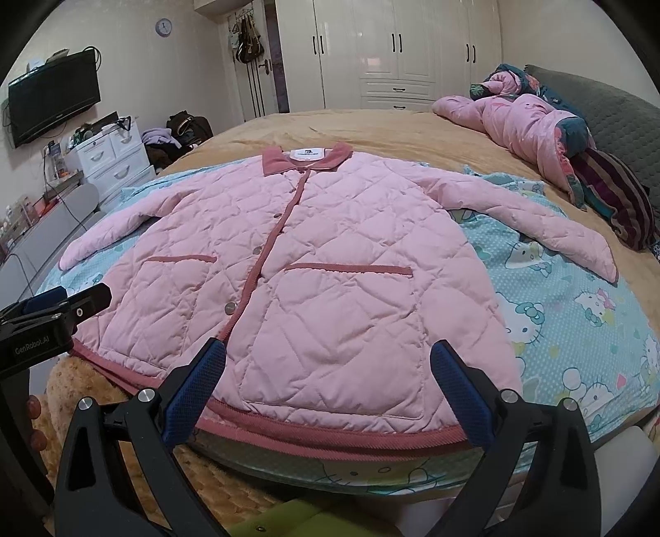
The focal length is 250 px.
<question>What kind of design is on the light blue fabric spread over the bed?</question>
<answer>It has small pale dots and white cartoon cat characters.</answer>
<question>I'd like the distance from the camera to the rumpled pink quilt seen at [520, 120]. Tell me briefly.</question>
<answer>It's roughly 60.8 cm from the lens.</answer>
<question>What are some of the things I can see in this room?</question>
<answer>Jacket, bed, wardrobe, TV, clock, drawers, bedding, gripper</answer>
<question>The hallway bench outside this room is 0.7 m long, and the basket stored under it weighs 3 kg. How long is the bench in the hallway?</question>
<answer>The hallway bench is 0.7 m long.</answer>
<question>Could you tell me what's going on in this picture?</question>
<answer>A pink quilted jacket with darker pink trim is laid out flat on a bed in a bedroom, with two gripper jaws in the foreground.</answer>
